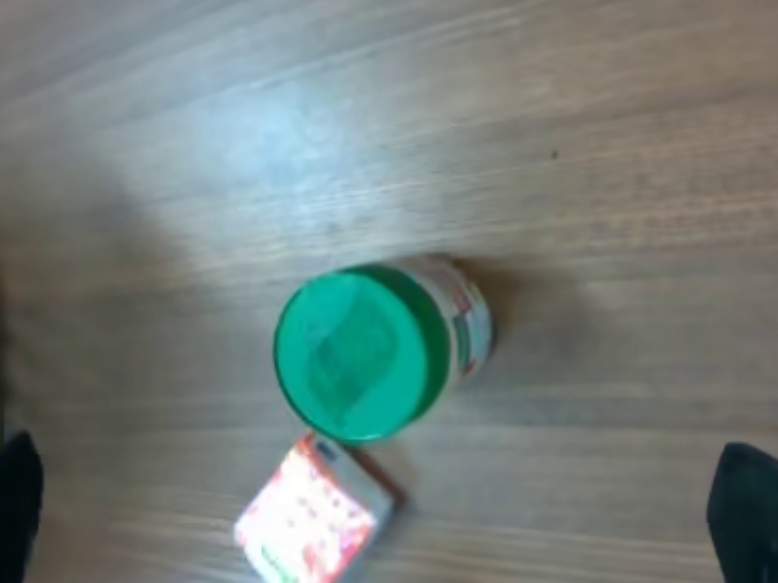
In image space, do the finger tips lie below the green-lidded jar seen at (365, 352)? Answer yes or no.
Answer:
Yes.
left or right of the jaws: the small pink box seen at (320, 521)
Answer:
left
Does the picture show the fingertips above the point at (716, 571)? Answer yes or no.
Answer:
Yes.
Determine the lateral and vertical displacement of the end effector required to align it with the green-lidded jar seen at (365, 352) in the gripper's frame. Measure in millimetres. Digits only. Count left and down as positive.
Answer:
4, 82
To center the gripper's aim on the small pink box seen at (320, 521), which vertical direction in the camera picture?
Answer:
down
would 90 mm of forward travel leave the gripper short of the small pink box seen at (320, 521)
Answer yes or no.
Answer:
Yes.
